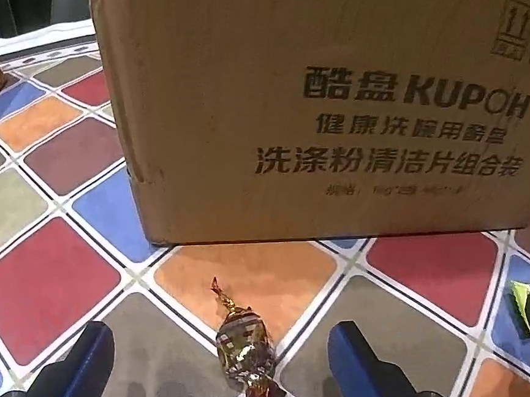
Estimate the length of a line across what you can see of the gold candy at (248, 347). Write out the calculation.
True span ≈ 2.0 cm
Edges: (219, 356), (271, 341)
Span in the image = √((271 − 219)² + (356 − 341)²) = 54 px
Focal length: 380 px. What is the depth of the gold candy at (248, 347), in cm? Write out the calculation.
Distance from the camera = focal length × true span ÷ span in the image = 380 × 2.0 ÷ 54 = 14.1 cm
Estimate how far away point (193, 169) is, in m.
0.14
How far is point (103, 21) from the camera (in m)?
0.10
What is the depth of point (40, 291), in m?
0.17
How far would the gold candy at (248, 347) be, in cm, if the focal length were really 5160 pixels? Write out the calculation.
Distance from the camera = focal length × true span ÷ span in the image = 5160 × 2.0 ÷ 54 = 191.1 cm
